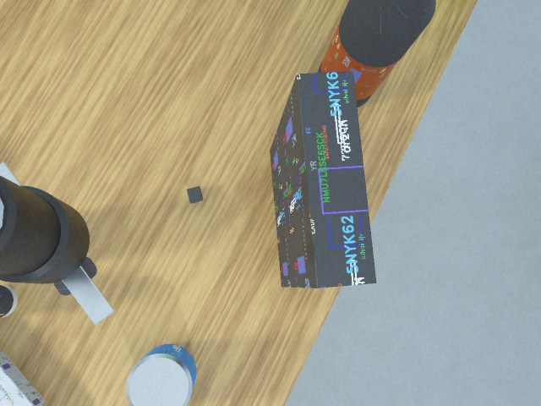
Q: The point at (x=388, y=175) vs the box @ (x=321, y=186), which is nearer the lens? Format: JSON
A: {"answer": "box @ (x=321, y=186)"}
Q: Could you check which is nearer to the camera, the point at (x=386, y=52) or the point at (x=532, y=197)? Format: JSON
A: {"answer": "point at (x=386, y=52)"}
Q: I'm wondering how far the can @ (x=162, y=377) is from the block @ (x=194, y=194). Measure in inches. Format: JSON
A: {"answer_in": 9.6}
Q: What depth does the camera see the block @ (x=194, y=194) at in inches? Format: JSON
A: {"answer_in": 28.8}
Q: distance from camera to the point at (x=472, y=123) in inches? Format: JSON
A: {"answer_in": 65.7}
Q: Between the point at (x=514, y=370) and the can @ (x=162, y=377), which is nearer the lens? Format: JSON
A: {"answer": "can @ (x=162, y=377)"}
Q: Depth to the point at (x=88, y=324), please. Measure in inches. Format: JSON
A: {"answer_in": 28.0}
